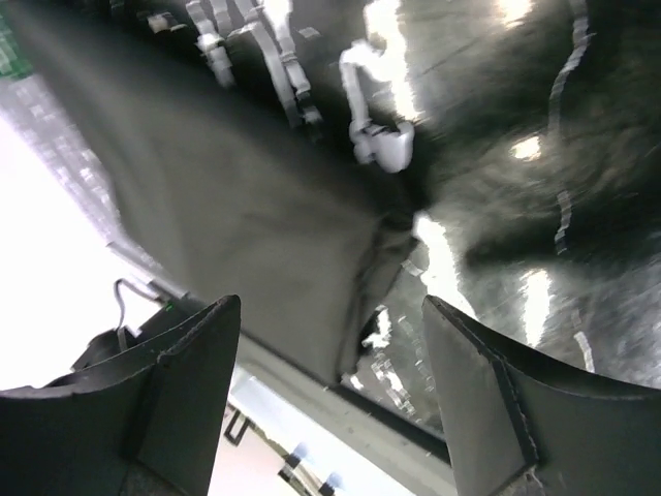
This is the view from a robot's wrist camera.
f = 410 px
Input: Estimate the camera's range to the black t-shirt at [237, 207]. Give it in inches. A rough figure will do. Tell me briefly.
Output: Looks like 7 inches.
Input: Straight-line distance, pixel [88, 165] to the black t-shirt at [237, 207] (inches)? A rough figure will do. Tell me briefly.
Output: About 14 inches apart.
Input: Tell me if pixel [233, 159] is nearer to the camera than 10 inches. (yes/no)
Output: Yes
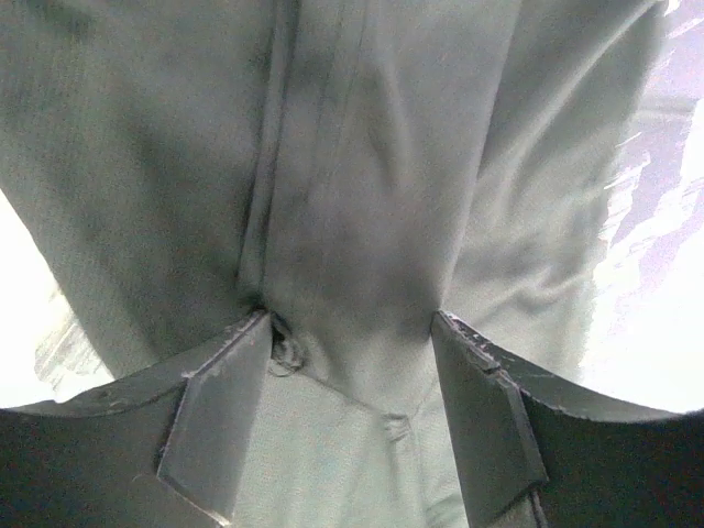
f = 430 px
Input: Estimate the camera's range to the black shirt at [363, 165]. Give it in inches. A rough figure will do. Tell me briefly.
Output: Looks like 6 inches.
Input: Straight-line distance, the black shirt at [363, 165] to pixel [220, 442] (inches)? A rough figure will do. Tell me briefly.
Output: About 4 inches apart.
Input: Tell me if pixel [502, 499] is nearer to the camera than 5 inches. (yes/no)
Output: Yes
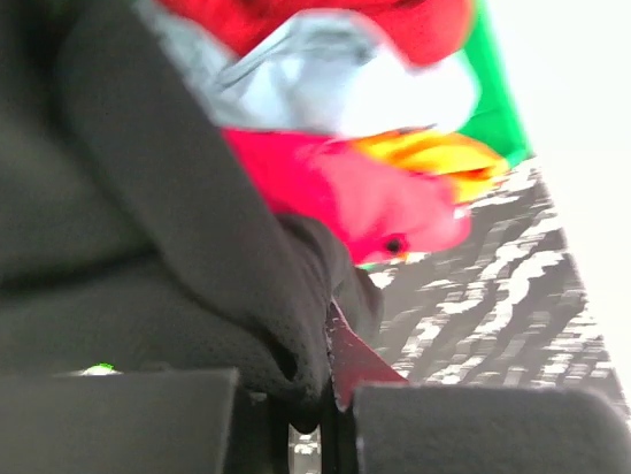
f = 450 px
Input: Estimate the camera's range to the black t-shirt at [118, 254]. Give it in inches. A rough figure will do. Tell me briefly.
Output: Looks like 5 inches.
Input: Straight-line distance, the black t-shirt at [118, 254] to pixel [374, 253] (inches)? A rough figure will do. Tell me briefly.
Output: About 7 inches apart.
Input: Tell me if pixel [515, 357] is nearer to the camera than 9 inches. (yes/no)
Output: No
